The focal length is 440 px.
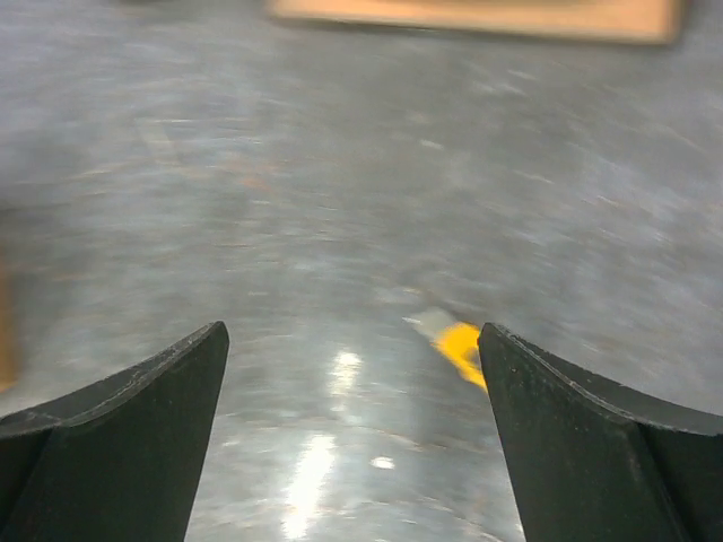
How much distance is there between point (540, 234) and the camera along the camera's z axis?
0.263m

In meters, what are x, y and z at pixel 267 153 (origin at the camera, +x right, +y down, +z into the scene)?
(-0.070, -0.090, 0.335)

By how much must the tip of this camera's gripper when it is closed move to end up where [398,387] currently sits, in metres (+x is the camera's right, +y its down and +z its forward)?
(0.025, 0.048, 0.112)

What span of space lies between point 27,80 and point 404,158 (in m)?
0.412

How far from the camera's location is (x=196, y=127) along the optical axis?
363 mm

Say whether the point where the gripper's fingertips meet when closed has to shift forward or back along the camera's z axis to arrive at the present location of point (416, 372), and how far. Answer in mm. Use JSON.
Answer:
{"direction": "forward", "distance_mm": 112}

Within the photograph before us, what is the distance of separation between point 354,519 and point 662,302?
0.207 metres

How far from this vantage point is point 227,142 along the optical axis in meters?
0.348

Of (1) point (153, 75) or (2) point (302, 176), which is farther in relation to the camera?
(1) point (153, 75)

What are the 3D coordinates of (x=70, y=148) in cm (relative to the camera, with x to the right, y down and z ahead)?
(-26.3, -11.3, 39.9)

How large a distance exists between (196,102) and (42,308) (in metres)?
0.211

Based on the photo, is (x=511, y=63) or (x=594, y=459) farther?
(x=511, y=63)

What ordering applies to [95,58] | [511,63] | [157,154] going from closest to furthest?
[511,63] → [157,154] → [95,58]

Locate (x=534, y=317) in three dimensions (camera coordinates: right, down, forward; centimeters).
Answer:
(10.0, 2.6, 25.1)

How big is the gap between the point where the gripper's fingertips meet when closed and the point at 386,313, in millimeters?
128

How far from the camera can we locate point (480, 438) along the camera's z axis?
0.242m

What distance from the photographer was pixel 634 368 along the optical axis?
23.0cm

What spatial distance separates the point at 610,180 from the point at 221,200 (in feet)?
0.866

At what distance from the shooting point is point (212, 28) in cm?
38.9

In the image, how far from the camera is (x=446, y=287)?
27.0 cm

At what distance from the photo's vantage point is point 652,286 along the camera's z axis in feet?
0.783

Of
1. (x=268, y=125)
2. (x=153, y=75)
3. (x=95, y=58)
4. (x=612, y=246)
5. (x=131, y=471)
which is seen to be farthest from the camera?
(x=95, y=58)

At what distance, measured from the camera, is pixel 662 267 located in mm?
240

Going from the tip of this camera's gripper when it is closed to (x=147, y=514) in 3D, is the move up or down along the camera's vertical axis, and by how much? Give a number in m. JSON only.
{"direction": "down", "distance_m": 0.031}

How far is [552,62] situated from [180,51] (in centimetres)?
31.3

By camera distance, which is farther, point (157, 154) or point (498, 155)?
point (157, 154)

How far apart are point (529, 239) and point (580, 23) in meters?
0.148
